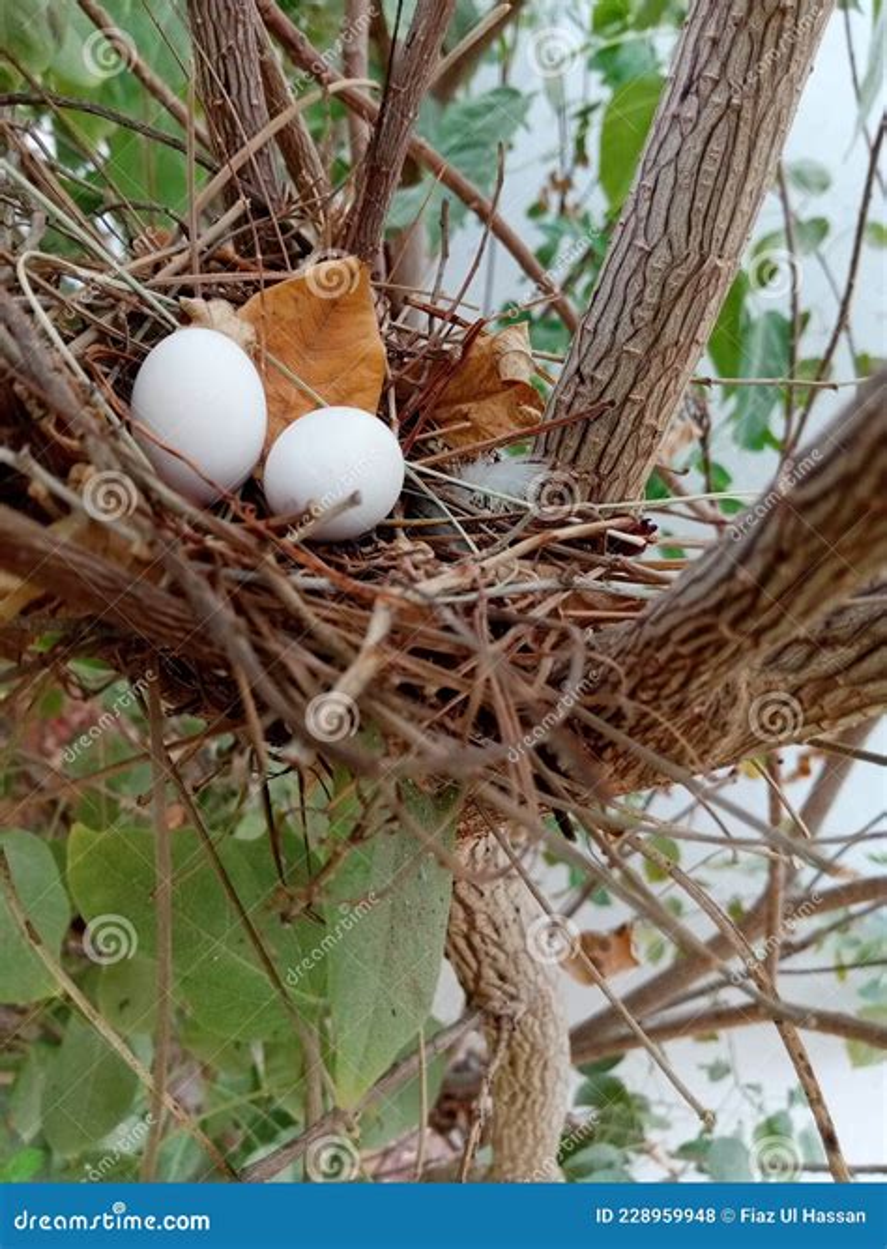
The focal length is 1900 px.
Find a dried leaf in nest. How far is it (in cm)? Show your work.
Location: (317, 341)
Endpoints: (266, 450), (337, 257)
Apparent size = sqrt((337 - 266)^2 + (450 - 257)^2) = 206 px
True size ≈ 3.8 cm
Depth = focal length * true size / apparent size = 1900 * 3.8 / 206 = 35.0 cm
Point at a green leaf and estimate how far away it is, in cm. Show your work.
Location: (388, 944)
Endpoints: (350, 1105), (418, 791)
Apparent size = sqrt((418 - 350)^2 + (1105 - 791)^2) = 321 px
True size ≈ 5.5 cm
Depth = focal length * true size / apparent size = 1900 * 5.5 / 321 = 32.6 cm
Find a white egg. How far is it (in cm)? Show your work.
Location: (201, 412)
Endpoints: (188, 330), (214, 500)
Apparent size = sqrt((214 - 188)^2 + (500 - 330)^2) = 172 px
True size ≈ 3.0 cm
Depth = focal length * true size / apparent size = 1900 * 3.0 / 172 = 33.1 cm
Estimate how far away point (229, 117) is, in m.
0.382
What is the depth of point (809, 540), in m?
0.265
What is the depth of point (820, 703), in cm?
30.2
